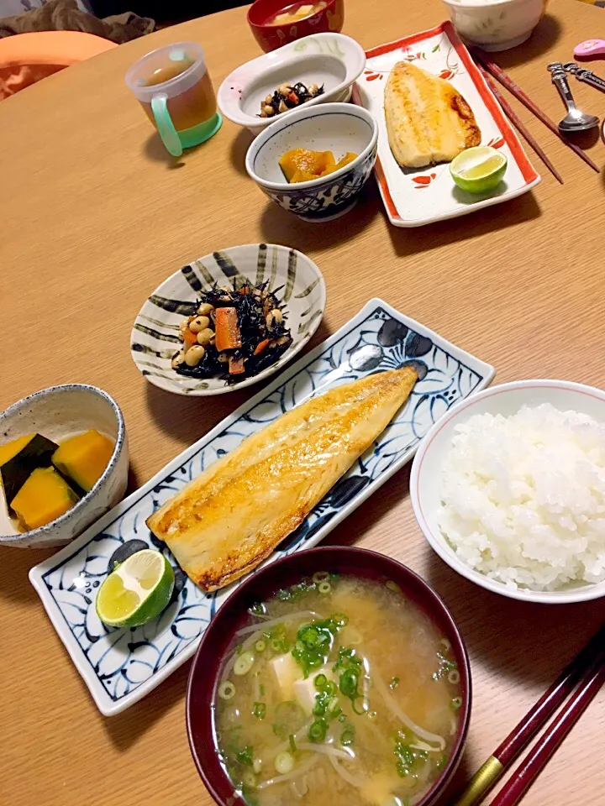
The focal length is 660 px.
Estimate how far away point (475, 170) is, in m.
0.508
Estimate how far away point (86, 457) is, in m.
0.424
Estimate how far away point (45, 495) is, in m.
0.417
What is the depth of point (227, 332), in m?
0.483
